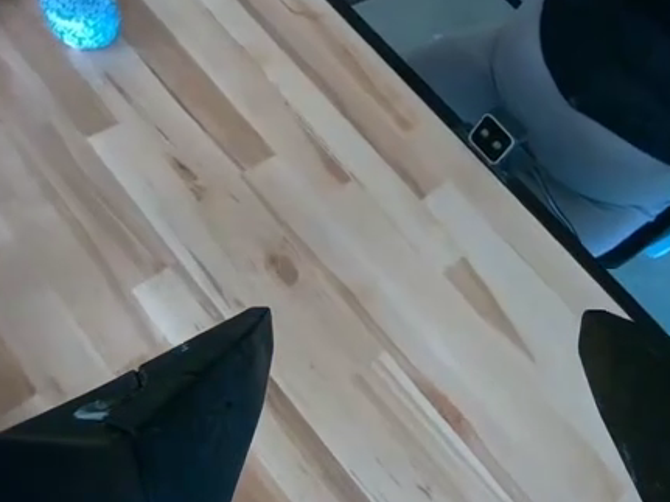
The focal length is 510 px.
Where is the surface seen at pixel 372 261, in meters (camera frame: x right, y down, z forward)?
(0.036, 0.010, 0.469)

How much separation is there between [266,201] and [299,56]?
0.19m

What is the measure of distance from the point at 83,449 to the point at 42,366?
1.273 feet

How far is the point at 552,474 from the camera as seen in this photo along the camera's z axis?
1.353 ft

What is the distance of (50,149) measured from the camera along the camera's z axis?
0.46m

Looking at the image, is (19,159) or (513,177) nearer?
(19,159)

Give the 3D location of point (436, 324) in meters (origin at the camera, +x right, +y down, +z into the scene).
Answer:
(0.093, 0.067, 0.453)

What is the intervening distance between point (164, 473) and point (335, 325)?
0.37 m

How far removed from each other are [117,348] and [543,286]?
388 millimetres

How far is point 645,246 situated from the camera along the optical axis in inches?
39.04

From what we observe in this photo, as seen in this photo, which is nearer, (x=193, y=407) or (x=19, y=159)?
(x=193, y=407)

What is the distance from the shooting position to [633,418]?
0.274 feet

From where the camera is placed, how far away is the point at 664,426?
0.07m

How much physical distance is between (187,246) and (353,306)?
152 mm

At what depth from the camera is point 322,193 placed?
1.612 ft

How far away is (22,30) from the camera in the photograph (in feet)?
1.68

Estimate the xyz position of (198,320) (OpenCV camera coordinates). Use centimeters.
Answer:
(-10.9, 5.7, 42.0)

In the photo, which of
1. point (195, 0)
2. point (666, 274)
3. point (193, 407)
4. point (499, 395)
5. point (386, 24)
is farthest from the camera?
point (386, 24)

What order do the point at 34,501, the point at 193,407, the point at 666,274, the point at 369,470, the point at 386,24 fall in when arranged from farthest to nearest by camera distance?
the point at 386,24 → the point at 666,274 → the point at 369,470 → the point at 193,407 → the point at 34,501

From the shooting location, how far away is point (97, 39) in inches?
19.67

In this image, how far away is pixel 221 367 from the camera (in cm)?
8.1

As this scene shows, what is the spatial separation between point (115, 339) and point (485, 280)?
32.7cm
